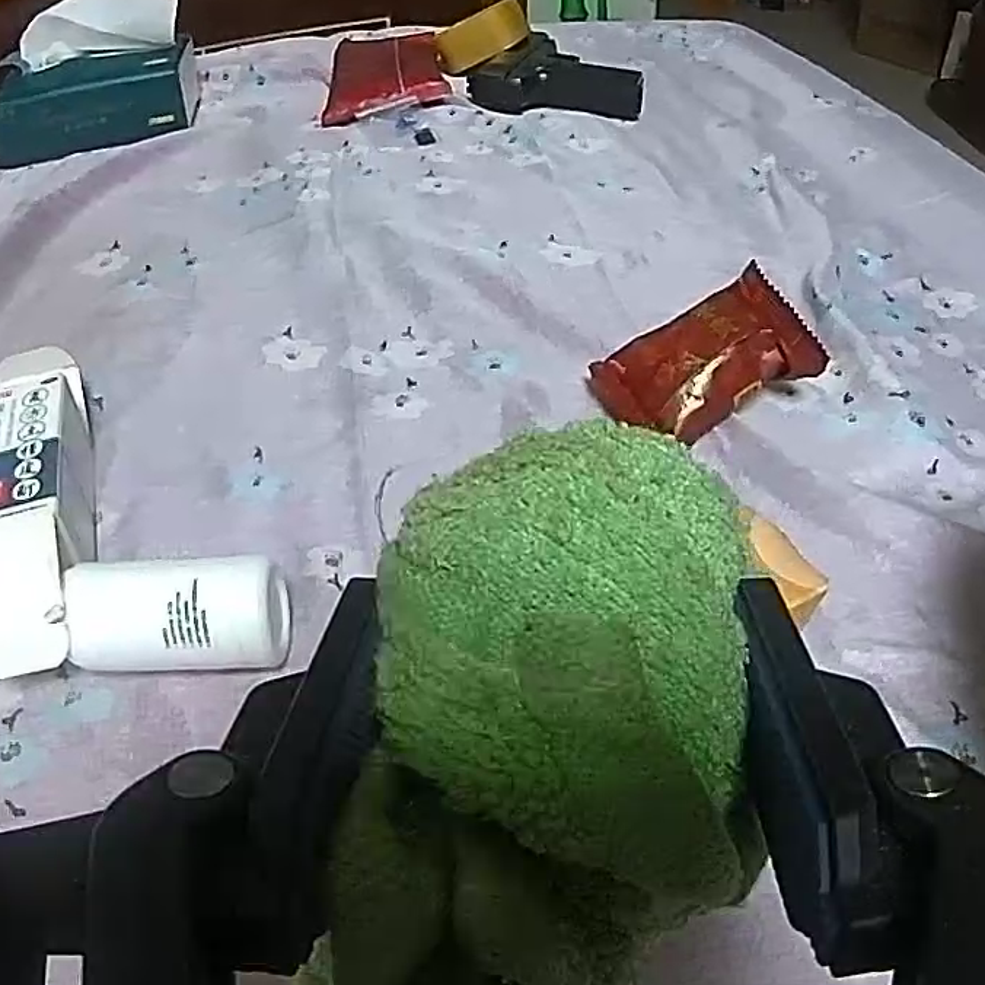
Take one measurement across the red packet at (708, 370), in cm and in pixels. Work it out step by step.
Actual span ~ 3.6 cm
Opposite edges: (676, 319), (733, 408)
Span in the image = sqrt((733 - 676)**2 + (408 - 319)**2) = 106 px
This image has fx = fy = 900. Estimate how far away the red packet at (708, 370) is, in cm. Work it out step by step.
Distance = focal length * actual span / span in the image = 900 * 3.6 / 106 = 30.6 cm
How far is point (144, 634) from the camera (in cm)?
20.5
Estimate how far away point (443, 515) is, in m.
0.105
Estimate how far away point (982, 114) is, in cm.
278.6
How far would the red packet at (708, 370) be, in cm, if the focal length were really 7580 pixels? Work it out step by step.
Distance = focal length * actual span / span in the image = 7580 * 3.6 / 106 = 257.4 cm
